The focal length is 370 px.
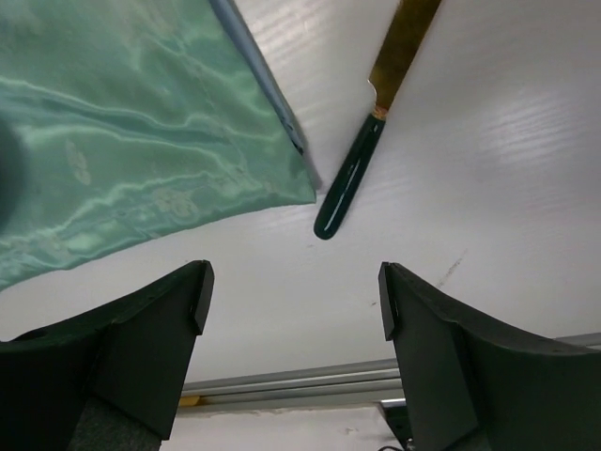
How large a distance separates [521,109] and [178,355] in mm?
178

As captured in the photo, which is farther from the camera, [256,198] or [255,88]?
[256,198]

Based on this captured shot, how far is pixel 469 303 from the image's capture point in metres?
0.241

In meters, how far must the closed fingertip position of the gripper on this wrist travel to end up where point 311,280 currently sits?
0.112

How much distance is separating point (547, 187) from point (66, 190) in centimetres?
29.4

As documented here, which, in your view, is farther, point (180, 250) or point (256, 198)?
point (180, 250)

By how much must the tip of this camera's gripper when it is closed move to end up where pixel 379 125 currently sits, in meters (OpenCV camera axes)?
(0.041, -0.067, 0.033)

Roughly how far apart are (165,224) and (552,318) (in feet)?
0.851

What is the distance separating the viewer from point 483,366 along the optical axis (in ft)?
0.214

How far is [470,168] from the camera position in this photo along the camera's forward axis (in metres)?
0.190

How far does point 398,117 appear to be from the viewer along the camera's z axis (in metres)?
0.183

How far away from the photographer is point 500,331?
7.9cm

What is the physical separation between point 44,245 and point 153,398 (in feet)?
0.787

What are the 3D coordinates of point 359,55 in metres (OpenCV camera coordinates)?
(0.024, -0.078, 0.172)

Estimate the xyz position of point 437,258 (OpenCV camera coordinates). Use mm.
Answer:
(79, 22, 226)

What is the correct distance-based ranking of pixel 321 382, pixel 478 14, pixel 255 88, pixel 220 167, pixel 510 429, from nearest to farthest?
pixel 510 429 → pixel 478 14 → pixel 255 88 → pixel 220 167 → pixel 321 382

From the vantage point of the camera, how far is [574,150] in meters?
0.175

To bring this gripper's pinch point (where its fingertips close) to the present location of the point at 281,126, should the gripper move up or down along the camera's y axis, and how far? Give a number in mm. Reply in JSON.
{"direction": "up", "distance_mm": 70}

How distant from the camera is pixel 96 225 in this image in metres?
0.259

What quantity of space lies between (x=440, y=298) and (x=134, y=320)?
81mm

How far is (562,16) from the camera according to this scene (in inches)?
5.81

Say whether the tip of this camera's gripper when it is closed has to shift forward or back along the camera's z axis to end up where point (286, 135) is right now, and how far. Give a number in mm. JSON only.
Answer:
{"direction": "forward", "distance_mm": 47}

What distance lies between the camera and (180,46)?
18.3cm

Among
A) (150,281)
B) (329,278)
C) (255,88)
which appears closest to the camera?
(255,88)

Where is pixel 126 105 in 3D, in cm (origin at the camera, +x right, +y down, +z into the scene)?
(-10.3, -6.6, 20.6)

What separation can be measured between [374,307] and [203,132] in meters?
0.162

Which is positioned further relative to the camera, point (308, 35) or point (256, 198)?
point (256, 198)
